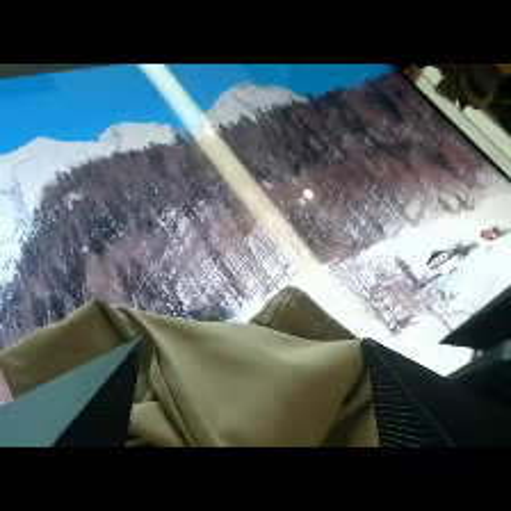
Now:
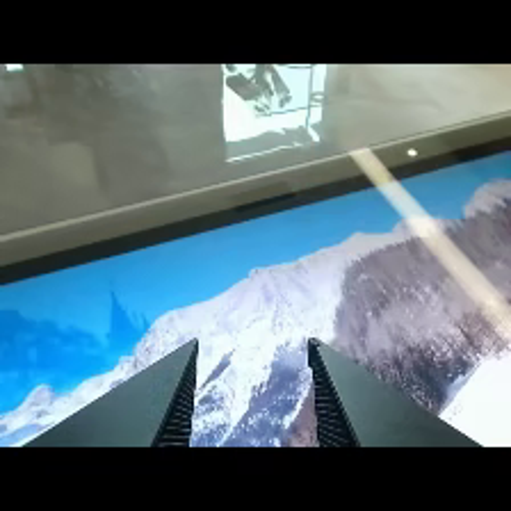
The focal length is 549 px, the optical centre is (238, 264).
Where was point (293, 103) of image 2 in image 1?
out of view
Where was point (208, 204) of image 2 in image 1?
out of view
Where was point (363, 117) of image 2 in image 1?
out of view
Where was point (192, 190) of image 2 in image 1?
out of view
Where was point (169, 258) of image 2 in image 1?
out of view
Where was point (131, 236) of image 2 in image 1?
out of view
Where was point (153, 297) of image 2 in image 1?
out of view
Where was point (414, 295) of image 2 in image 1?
[154, 222]
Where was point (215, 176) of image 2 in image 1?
out of view
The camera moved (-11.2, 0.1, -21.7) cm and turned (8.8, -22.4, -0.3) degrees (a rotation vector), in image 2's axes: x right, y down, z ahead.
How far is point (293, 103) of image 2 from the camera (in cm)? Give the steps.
Match in image 1: out of view, so can't triangulate
Depth by eye ~ 112.2 cm
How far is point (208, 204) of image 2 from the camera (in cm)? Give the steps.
Match in image 1: out of view, so can't triangulate
Depth by eye ~ 94.4 cm
